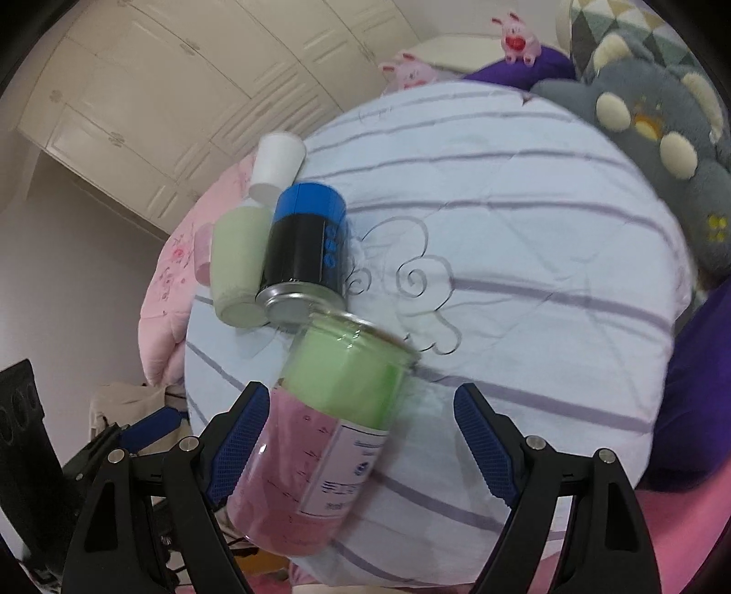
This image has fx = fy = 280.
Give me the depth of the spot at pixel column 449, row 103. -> 25.1 centimeters.
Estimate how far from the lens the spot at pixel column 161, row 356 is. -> 90.8 centimeters.
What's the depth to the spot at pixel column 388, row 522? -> 12.8 centimeters.
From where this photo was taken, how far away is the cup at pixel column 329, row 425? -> 11.4 centimeters.
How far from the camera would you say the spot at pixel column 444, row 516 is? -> 11.5 centimeters.
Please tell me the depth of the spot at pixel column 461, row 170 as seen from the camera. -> 20.3 centimeters.
